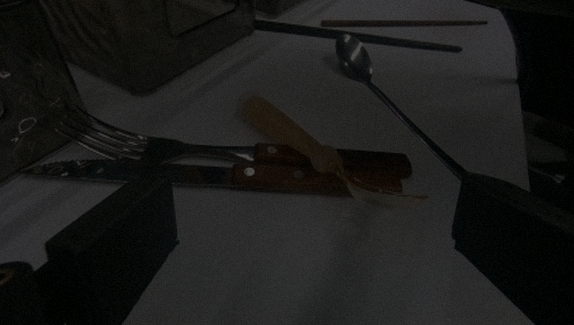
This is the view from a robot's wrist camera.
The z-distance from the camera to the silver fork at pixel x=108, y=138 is 17.3 centimeters.
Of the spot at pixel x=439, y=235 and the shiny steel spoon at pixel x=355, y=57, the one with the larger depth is the shiny steel spoon at pixel x=355, y=57.
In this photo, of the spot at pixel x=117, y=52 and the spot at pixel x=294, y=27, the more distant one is the spot at pixel x=294, y=27.
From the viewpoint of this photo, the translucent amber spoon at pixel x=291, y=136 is 17.4 centimeters away.
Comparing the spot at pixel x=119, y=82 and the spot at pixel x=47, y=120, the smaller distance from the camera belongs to the spot at pixel x=47, y=120.
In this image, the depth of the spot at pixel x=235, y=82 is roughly 23.6 centimeters.
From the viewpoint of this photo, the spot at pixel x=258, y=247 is 14.5 centimeters away.
